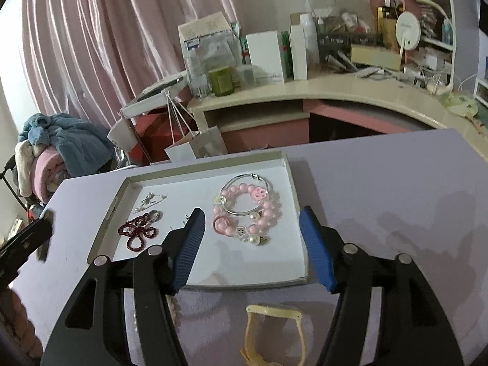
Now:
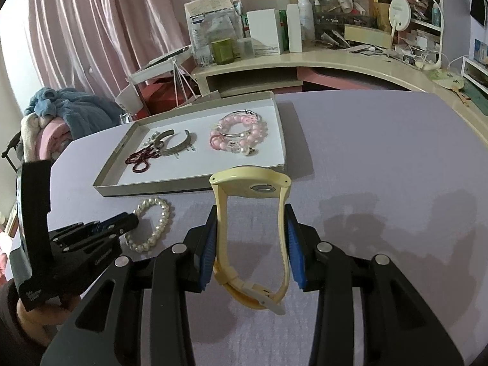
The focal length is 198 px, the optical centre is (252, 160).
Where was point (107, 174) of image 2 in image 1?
[99, 248]
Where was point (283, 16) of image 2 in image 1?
[286, 39]
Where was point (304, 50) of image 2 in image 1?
[309, 77]
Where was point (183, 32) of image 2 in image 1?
[178, 56]
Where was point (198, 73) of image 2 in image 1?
[195, 107]
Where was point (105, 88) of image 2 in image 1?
[99, 114]
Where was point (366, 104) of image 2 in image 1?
[389, 158]
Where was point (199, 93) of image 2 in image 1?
[196, 128]
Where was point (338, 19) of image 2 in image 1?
[343, 39]
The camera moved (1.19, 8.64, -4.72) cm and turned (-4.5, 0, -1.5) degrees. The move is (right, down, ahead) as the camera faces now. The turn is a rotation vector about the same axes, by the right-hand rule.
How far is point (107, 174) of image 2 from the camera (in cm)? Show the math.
Same point in image 1: (99, 248)
Lens distortion: too large to triangulate
Depth by eye ≈ 27.5 cm
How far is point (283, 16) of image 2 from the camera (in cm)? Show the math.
Same point in image 1: (286, 39)
Lens distortion: too large to triangulate
Depth by eye ≈ 59.0 cm
